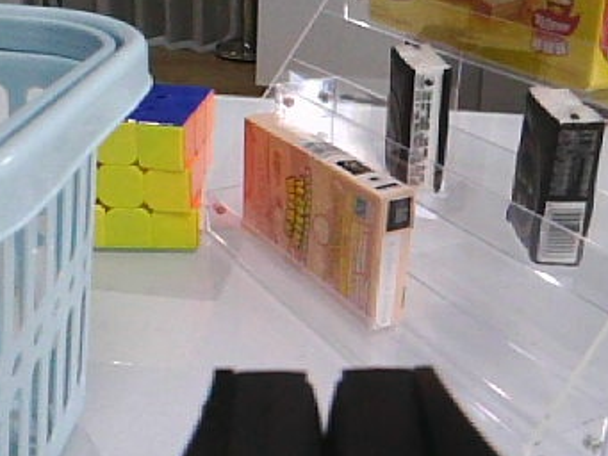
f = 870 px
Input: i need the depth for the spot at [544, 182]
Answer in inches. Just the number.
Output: 15.7
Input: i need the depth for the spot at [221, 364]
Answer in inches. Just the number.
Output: 18.2
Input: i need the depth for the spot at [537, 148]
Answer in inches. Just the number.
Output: 15.9
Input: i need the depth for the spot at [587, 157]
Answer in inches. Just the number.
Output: 15.3
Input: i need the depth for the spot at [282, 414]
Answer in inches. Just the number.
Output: 3.9
